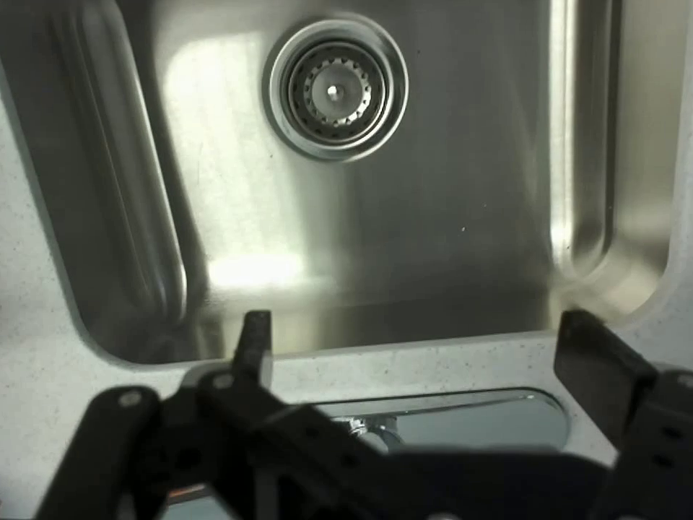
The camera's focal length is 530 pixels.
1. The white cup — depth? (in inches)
There isn't a white cup in this view.
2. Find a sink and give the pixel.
x=452, y=216
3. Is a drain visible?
yep
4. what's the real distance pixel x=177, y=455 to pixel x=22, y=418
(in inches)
That's roughly 13.2 inches.
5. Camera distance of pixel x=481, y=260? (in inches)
Looks like 18.8 inches.
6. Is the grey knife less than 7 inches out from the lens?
I can't tell, because I don't see any grey knife.
